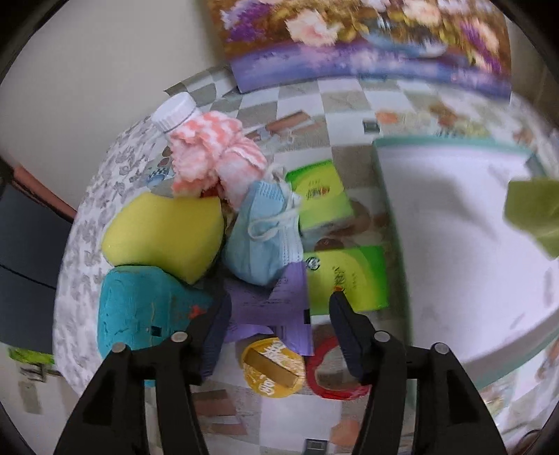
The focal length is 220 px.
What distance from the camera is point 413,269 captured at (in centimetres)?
15.0

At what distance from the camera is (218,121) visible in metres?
0.174

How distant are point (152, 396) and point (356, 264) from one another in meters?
0.259

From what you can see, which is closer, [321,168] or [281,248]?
[281,248]

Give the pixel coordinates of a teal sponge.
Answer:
(139, 311)

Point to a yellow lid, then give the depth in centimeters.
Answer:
(273, 367), 14.0 centimeters

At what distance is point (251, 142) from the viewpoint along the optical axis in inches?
8.14

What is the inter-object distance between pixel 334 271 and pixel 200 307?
98 millimetres

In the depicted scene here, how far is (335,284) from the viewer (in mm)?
143

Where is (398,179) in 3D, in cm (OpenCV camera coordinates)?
(11.7, -6.0, 18.0)

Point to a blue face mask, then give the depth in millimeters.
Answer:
(262, 228), 156 millimeters

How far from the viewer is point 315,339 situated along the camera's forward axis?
15.6cm

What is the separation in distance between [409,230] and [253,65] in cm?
34.6

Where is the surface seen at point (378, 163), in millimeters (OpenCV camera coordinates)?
(86, -66, 162)

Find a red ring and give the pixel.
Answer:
(332,371)

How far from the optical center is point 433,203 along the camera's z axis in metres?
0.162

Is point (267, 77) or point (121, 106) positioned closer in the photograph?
point (267, 77)

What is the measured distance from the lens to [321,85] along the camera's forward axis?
0.274 metres

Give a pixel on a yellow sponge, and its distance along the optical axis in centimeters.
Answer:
[164,234], 13.2 centimeters

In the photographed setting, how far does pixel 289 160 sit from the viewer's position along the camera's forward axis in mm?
227

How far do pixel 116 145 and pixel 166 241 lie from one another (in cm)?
57.2

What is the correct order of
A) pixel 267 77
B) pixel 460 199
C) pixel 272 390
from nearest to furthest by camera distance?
1. pixel 272 390
2. pixel 460 199
3. pixel 267 77

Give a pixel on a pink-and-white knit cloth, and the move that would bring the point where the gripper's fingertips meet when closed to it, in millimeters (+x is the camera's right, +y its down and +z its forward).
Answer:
(209, 154), offset (-56, -105, 26)
